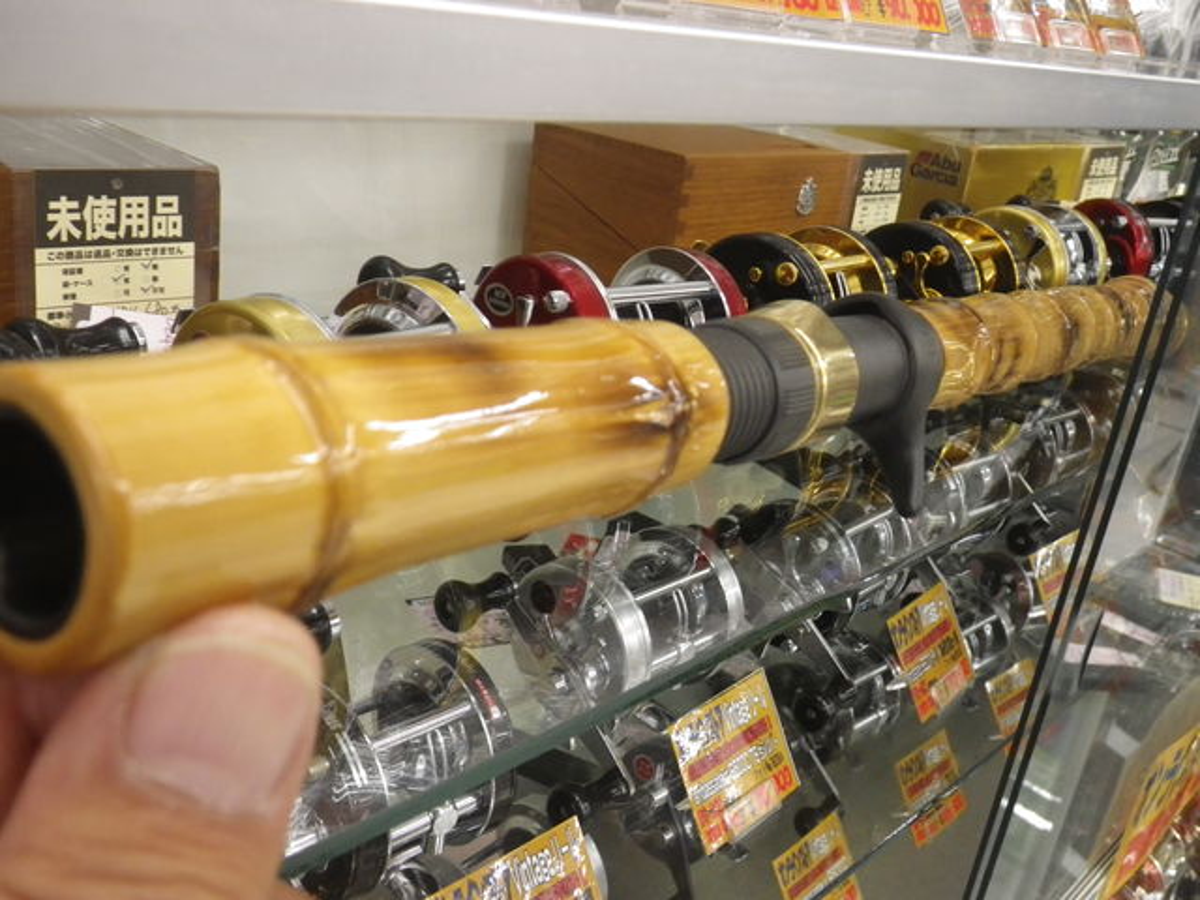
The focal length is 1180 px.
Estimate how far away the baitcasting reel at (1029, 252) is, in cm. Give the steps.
Edges: (1006, 205), (1059, 287)
Real span ≈ 4.2 cm
Apparent span = √((1059 − 1006)² + (287 − 205)²) = 98 px
Depth = focal length × real span ÷ apparent span = 1180 × 4.2 ÷ 98 = 50.6 cm
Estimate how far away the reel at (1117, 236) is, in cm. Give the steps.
Edges: (1103, 198), (1144, 276)
Real span ≈ 4.5 cm
Apparent span = √((1144 − 1103)² + (276 − 198)²) = 88 px
Depth = focal length × real span ÷ apparent span = 1180 × 4.5 ÷ 88 = 60.3 cm
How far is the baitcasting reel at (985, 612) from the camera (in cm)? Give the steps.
Edges: (962, 555), (1000, 664)
Real span ≈ 6.5 cm
Apparent span = √((1000 − 962)² + (664 − 555)²) = 115 px
Depth = focal length × real span ÷ apparent span = 1180 × 6.5 ÷ 115 = 66.7 cm
